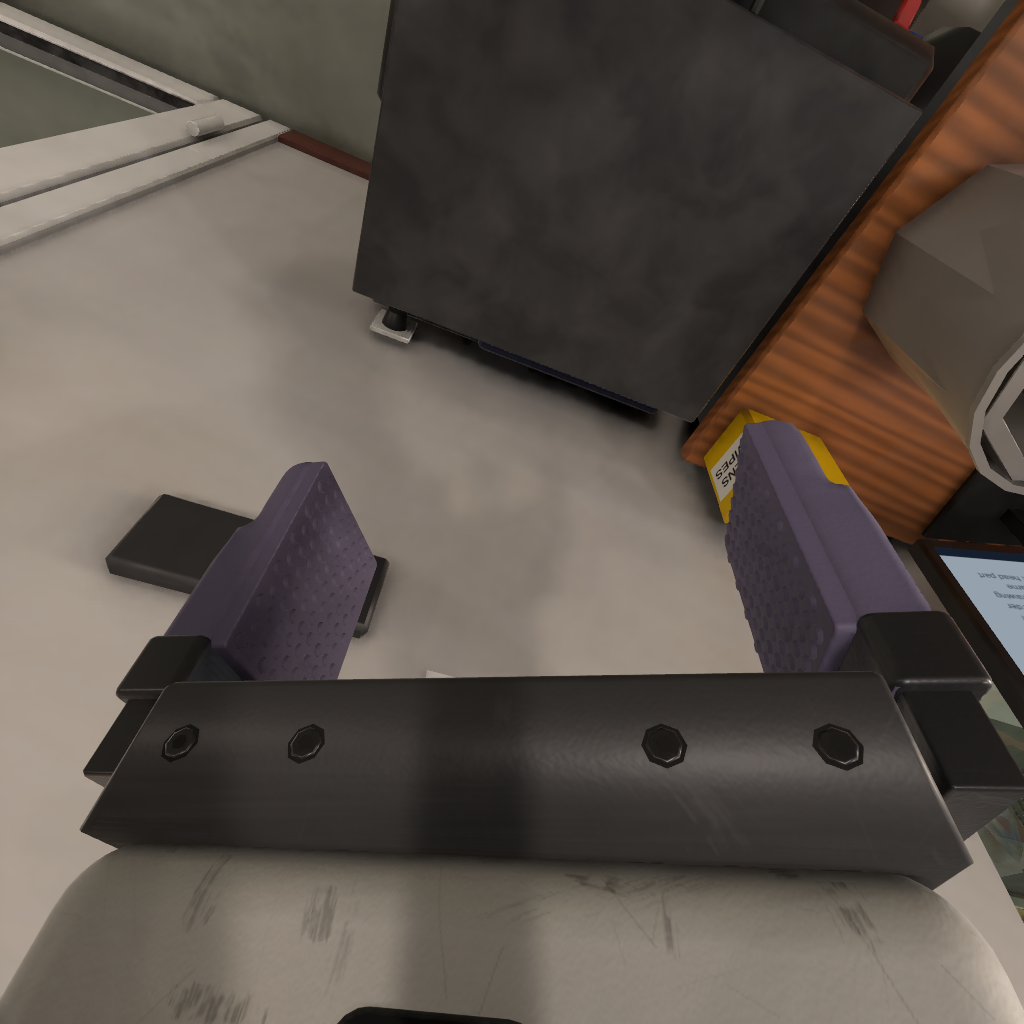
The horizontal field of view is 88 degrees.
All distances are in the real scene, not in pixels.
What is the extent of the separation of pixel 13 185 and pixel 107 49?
708 mm

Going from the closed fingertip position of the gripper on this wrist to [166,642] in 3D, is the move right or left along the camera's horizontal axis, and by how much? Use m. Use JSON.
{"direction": "left", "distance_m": 0.064}

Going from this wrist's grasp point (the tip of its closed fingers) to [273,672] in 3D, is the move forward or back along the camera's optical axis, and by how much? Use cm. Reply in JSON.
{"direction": "back", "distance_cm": 3.1}

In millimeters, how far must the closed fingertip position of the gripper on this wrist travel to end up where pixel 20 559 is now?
395

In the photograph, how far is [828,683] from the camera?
2.37 inches

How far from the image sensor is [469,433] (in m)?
0.619

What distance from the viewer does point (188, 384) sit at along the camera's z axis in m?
0.509

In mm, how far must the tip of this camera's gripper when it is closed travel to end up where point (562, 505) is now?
461

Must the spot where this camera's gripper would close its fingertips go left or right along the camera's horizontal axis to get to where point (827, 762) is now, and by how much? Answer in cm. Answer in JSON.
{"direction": "right", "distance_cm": 2.8}

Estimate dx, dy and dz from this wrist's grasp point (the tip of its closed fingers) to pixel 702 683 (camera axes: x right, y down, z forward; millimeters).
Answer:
(18, 23, -69)

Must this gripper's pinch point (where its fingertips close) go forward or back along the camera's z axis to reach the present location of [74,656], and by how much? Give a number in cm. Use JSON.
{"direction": "forward", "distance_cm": 18.8}

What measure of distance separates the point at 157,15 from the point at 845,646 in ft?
5.001

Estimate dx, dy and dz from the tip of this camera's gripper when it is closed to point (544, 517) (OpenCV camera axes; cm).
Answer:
(3.0, 0.8, 43.3)

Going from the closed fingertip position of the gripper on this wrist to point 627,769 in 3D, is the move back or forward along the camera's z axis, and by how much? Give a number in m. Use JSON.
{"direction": "back", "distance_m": 0.074}

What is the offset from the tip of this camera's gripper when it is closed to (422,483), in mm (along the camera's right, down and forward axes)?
(-96, -27, 401)

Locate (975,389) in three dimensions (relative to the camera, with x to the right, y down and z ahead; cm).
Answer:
(34.8, -9.2, 39.3)

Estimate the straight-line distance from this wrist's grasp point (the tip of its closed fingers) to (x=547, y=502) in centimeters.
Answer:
45.3

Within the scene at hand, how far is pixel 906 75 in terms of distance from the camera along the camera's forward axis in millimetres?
406

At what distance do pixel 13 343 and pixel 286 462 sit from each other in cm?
25.8

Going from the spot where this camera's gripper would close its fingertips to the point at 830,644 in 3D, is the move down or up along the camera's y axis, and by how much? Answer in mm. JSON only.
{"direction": "down", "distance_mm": 21}
